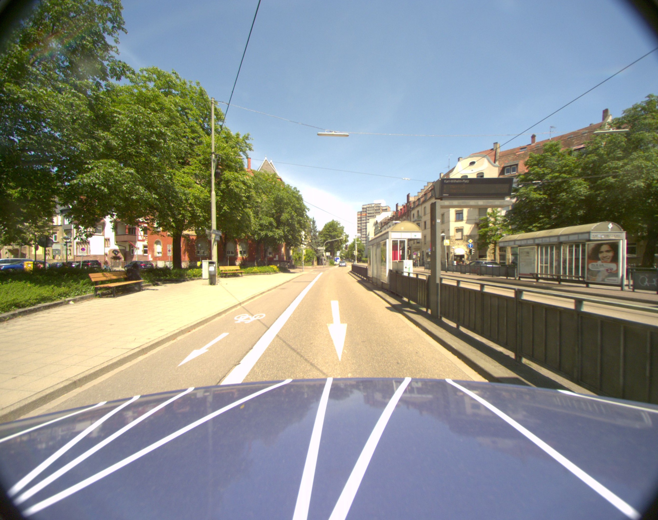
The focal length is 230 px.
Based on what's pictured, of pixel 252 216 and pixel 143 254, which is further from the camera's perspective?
pixel 143 254

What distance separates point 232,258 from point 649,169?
44040mm

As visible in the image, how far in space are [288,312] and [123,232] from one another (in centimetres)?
5524

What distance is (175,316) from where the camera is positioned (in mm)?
6437

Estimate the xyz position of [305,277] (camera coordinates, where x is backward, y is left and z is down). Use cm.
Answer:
(-2244, 244, 141)

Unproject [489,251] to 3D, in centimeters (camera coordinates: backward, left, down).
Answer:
(-3999, -2760, -191)

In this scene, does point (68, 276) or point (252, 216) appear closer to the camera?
point (68, 276)

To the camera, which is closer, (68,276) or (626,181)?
(68,276)

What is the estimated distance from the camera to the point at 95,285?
7.63 meters

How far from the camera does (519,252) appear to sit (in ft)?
48.3

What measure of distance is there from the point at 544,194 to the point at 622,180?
8.15 meters

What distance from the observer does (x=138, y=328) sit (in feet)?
17.5

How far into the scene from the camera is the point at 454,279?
18071 mm

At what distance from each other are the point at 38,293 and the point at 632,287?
816 inches

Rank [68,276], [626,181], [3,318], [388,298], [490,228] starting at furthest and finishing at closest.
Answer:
[490,228] → [626,181] → [68,276] → [388,298] → [3,318]

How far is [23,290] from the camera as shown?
6440 millimetres

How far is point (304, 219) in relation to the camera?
83.7ft

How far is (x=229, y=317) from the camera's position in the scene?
6.96m

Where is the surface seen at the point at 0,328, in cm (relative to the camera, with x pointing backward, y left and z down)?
(-480, 686, 137)

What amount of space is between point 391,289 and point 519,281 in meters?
11.1

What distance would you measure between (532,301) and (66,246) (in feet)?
117

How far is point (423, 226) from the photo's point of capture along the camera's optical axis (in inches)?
2203

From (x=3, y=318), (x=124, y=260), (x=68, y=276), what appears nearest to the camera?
(x=3, y=318)
